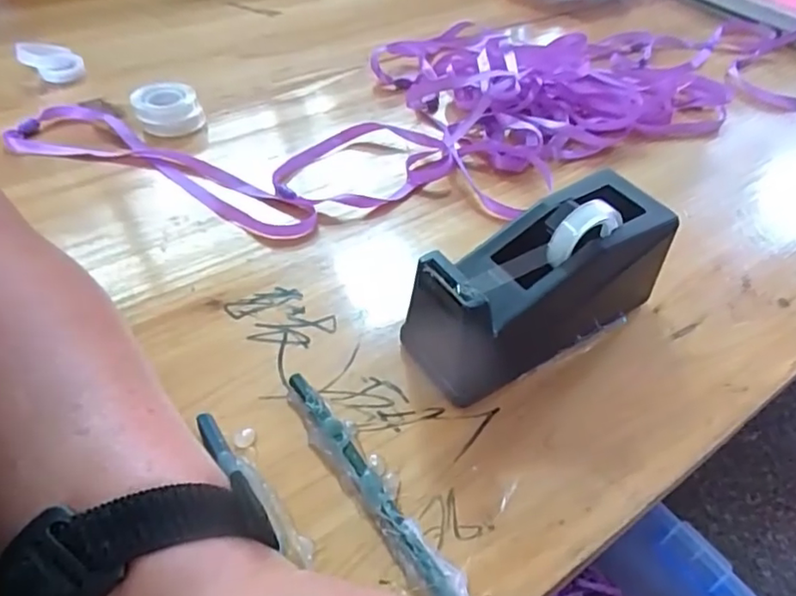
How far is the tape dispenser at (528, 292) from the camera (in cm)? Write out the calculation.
Edges: (405, 355), (664, 206)
Actual span ≈ 16.4 cm
Apparent span = √((664 − 405)² + (355 − 206)²) = 299 px
Focal length ≈ 580 px
Depth = focal length × actual span / apparent span = 580 × 16.4 / 299 = 31.8 cm
